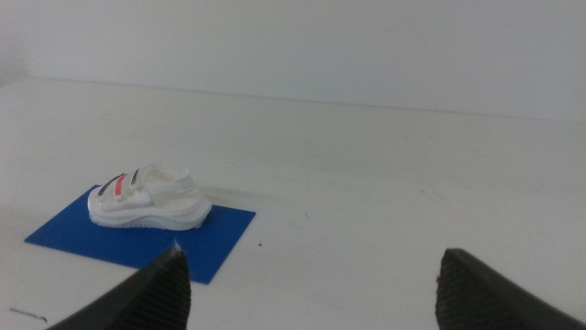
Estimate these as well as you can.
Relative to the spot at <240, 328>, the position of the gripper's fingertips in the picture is higher.
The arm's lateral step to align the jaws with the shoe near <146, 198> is 14.0 centimetres to the left.
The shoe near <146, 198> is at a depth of 37.6 centimetres.
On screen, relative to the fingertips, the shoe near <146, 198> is higher.
